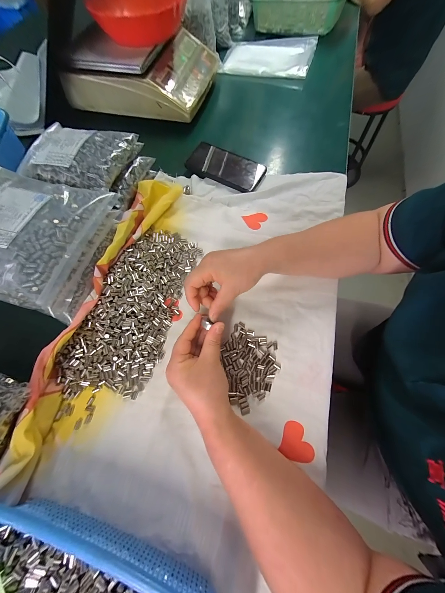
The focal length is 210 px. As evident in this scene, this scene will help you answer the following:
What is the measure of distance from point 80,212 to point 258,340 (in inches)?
12.36

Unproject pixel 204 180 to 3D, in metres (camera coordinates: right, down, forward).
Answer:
(-0.039, -0.246, 0.446)

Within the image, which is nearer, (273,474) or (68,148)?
(273,474)

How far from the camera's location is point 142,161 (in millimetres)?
400

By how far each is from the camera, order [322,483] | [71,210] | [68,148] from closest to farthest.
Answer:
[322,483], [71,210], [68,148]

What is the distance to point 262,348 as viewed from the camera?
0.304 meters

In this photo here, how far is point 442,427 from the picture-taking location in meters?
0.167

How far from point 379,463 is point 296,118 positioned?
73.1 cm

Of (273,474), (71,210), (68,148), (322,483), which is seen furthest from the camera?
(68,148)

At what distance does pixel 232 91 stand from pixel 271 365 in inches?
29.24

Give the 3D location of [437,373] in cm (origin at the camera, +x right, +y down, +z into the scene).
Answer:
(19.3, 6.9, 18.8)

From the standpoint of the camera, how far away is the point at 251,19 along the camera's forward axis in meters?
0.747

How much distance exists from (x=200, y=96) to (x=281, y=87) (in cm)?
25.5

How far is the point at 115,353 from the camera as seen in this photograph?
0.986ft

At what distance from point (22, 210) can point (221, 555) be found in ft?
1.558

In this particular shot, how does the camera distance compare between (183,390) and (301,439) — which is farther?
(301,439)

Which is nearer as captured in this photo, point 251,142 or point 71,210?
point 71,210

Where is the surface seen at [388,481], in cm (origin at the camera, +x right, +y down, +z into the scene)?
(26.6, 29.6, 33.4)

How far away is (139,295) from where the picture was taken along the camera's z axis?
0.338 meters

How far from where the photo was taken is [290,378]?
285 mm

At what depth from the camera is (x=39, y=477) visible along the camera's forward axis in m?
0.256

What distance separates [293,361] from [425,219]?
225mm

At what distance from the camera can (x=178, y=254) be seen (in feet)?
1.217
